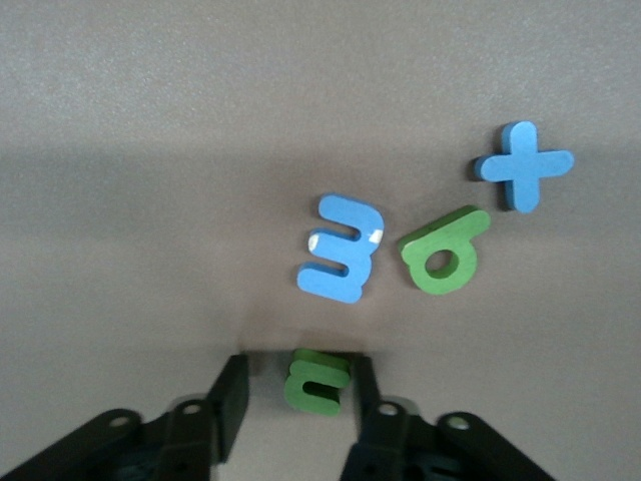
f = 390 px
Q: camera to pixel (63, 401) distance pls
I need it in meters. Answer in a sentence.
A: The distance from the camera to pixel (63, 401) comes out to 0.165 meters.
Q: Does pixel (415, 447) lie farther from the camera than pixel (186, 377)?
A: Nope.
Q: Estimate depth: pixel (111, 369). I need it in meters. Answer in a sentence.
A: Relative to the camera, pixel (111, 369) sits at a depth of 0.160 meters.
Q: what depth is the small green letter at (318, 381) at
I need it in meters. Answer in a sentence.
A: In camera coordinates, the small green letter at (318, 381) has a depth of 0.151 meters.
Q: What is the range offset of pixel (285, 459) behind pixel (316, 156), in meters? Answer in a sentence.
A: Measured from the camera, pixel (285, 459) sits behind pixel (316, 156) by 0.036 meters.
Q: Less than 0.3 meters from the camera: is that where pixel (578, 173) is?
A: Yep.
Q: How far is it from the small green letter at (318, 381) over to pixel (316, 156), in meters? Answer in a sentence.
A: The 3D distance between the small green letter at (318, 381) and pixel (316, 156) comes to 0.085 meters.
